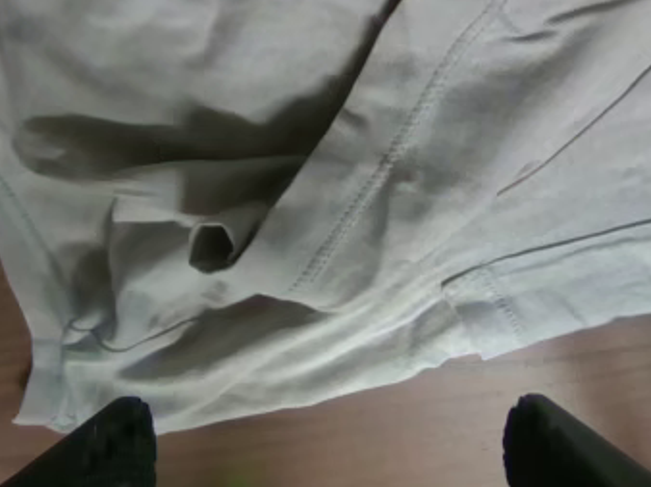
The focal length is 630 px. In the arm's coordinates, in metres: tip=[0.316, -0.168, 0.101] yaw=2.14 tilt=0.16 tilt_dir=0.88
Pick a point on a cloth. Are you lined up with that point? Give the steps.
Cloth: at (376, 118)
Spot straight below the gripper: (312, 110)
Gap right in the image ~ 0.018 m
Gap up in the image ~ 0.000 m
Image right, in the arm's axes = (cos(yaw), sin(yaw)) = (cos(2.14), sin(2.14)) = (-0.539, 0.842)
Image up, in the arm's axes = (-sin(yaw), cos(yaw)) = (-0.842, -0.539)
Move = gap right * image right + gap up * image up = 0.018 * (-0.539, 0.842) + 0.000 * (-0.842, -0.539) = (-0.010, 0.015) m
Goal = tip + move = (0.316, -0.168) + (-0.010, 0.015) = (0.306, -0.153) m
Distance to move = sqrt((-0.010)**2 + 0.015**2) = 0.018 m
Lined up (within 0.02 m)? 0.018 < 0.02, so yes
